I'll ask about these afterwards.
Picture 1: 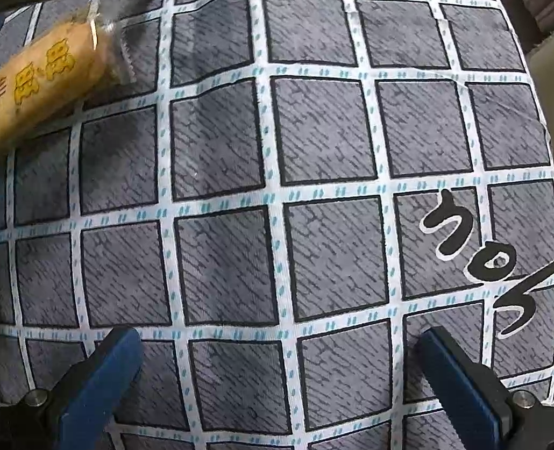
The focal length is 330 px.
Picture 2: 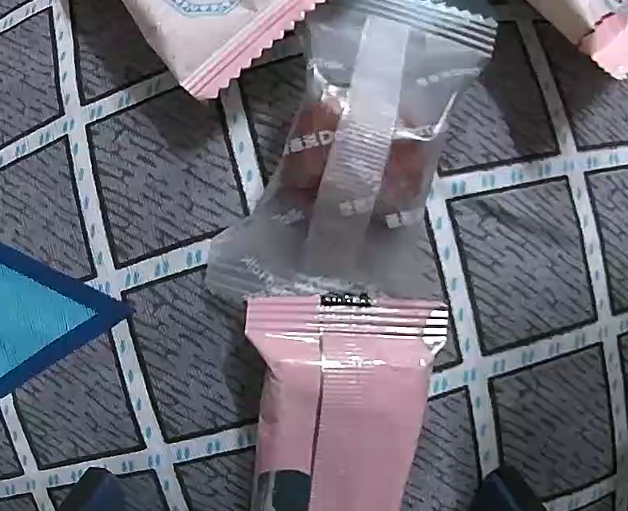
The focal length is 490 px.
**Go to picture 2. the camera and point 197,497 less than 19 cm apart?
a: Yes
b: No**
a

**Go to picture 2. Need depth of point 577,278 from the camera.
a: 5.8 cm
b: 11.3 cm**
b

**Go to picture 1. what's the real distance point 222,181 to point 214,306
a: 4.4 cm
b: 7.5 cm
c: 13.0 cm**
b

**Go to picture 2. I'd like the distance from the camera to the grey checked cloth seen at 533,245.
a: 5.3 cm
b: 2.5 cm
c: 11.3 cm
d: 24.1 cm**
c

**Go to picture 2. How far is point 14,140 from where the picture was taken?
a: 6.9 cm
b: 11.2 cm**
b

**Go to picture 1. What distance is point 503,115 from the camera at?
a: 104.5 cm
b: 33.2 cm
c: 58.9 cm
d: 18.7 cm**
d

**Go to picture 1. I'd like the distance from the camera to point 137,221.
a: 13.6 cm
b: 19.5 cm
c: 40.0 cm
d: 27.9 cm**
b

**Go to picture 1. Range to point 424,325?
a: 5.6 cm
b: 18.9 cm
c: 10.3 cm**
b

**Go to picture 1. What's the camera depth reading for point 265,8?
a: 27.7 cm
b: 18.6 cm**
b

